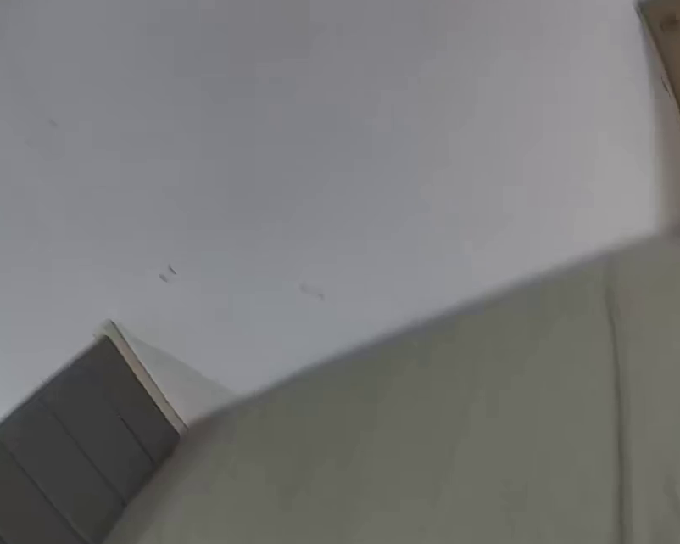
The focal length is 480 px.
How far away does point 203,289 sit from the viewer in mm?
1247

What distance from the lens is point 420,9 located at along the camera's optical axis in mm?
939

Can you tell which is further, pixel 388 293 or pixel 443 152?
pixel 388 293

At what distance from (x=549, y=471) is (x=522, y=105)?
30.43 inches

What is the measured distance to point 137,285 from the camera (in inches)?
50.82

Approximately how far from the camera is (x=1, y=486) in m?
0.796

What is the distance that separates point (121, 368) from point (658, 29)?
154.1cm

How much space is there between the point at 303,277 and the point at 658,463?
0.910 metres

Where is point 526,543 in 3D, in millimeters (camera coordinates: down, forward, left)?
(249, 374, -173)

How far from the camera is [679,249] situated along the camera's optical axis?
79.6 centimetres

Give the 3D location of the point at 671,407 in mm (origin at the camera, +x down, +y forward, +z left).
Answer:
(133, 433, -368)

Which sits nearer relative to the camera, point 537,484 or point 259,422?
point 537,484

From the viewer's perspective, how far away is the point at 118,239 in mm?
1264

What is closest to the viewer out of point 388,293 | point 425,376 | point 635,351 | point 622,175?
point 635,351

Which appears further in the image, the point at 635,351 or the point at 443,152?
the point at 443,152

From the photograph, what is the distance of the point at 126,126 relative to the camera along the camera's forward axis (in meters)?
1.162

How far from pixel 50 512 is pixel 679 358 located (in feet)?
3.976

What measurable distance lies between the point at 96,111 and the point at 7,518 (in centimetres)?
98.0

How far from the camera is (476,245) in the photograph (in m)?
1.052

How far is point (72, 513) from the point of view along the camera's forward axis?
0.905 m

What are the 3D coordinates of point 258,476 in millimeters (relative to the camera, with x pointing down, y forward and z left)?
(357, 804, 156)

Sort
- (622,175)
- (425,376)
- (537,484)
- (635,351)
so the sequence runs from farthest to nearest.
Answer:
(622,175)
(425,376)
(635,351)
(537,484)

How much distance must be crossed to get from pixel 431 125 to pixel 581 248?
0.423 metres
